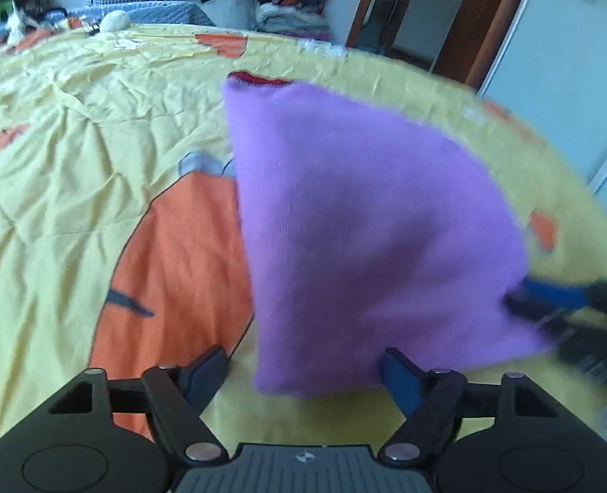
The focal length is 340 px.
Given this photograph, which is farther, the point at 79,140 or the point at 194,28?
the point at 194,28

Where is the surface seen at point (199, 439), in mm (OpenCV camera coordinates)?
(-22, 40, 61)

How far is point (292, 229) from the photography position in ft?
0.53

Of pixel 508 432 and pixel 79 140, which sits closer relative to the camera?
pixel 508 432

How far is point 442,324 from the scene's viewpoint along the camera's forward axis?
0.571 feet

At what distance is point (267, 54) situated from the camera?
0.47m

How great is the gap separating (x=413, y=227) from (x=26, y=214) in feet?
0.86

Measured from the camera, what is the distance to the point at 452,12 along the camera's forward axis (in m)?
2.85

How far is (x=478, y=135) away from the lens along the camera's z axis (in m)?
0.45

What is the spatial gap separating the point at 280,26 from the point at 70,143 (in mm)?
1842

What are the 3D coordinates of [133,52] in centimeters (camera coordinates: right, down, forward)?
(-24.8, -29.2, 39.8)

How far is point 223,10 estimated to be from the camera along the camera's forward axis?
1440 mm

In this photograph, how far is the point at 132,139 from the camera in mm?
252

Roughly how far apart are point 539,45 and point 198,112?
4.427ft

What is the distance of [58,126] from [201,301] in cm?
23.9

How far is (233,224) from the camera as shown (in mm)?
212

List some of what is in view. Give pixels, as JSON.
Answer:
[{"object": "pale wardrobe panel", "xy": [571, 61]}]

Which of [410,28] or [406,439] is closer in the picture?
[406,439]
